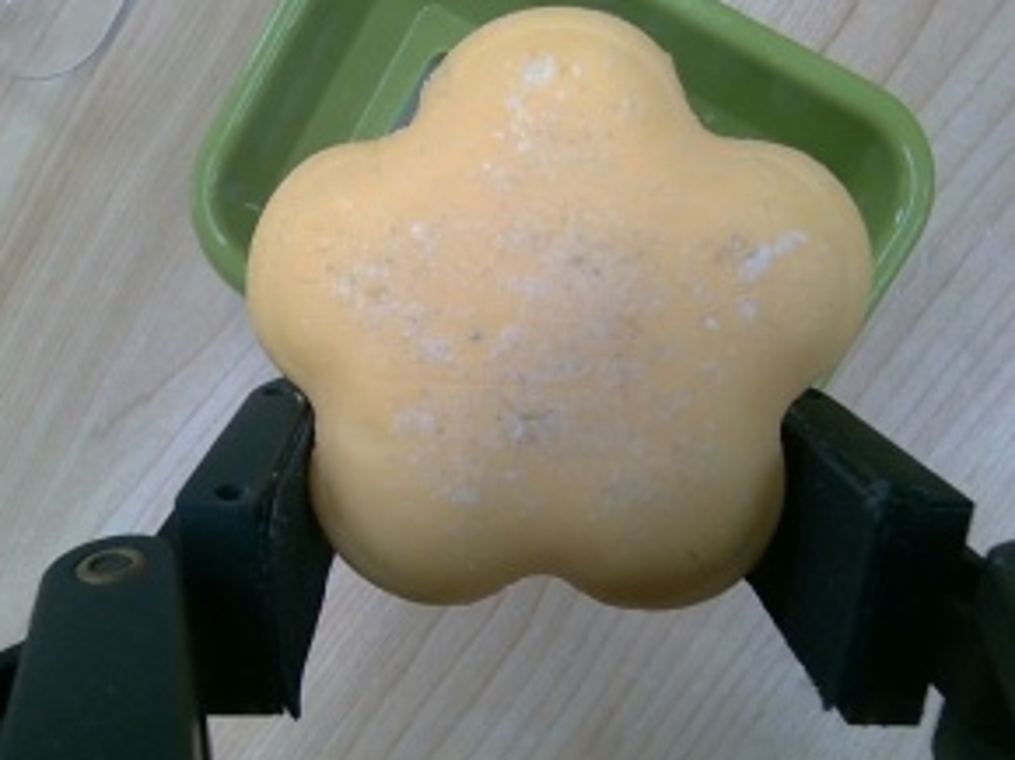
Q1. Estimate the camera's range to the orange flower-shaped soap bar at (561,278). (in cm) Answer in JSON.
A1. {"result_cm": 6.1}

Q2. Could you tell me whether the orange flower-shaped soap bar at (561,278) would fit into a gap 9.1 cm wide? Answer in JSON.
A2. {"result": true}

